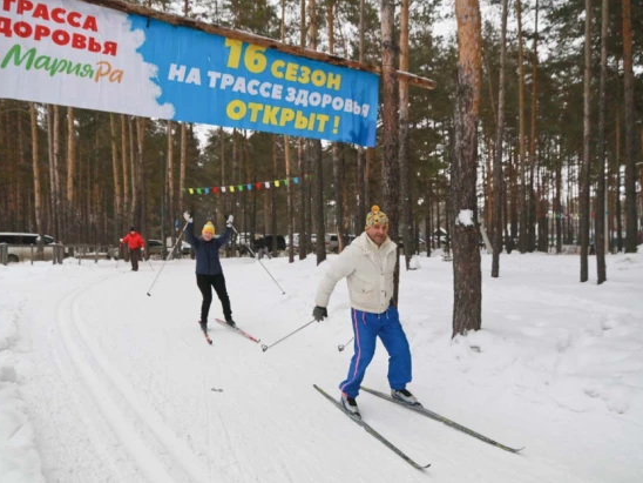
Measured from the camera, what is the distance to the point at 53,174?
20.3m

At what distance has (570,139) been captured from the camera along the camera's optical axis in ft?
69.7

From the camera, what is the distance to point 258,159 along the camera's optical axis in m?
28.5

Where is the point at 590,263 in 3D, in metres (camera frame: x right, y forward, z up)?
(10.00, 15.78, -0.83)

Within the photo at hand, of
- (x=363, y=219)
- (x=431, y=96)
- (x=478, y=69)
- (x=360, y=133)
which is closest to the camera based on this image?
(x=478, y=69)

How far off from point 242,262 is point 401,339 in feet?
66.9

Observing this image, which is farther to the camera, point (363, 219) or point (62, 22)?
point (363, 219)

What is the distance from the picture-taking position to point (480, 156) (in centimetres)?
3221

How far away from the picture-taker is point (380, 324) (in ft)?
13.3

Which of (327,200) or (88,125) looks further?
(327,200)

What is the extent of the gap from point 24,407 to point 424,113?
19.2 meters

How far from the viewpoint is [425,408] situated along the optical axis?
13.6 feet

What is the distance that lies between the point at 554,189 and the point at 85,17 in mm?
45331

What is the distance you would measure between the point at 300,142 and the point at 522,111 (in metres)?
9.69

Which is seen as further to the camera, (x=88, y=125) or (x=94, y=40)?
(x=88, y=125)

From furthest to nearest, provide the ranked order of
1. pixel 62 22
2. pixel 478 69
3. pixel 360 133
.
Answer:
pixel 360 133
pixel 478 69
pixel 62 22

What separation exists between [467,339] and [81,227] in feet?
138

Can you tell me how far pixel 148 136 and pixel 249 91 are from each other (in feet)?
81.1

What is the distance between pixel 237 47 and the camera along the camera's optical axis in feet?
18.4

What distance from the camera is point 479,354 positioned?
524 cm

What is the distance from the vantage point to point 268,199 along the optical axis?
117 ft

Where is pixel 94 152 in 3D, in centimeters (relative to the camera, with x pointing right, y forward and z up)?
(-1505, 2723, 591)

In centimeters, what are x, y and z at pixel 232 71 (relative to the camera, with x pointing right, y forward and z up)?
(-121, 563, 231)
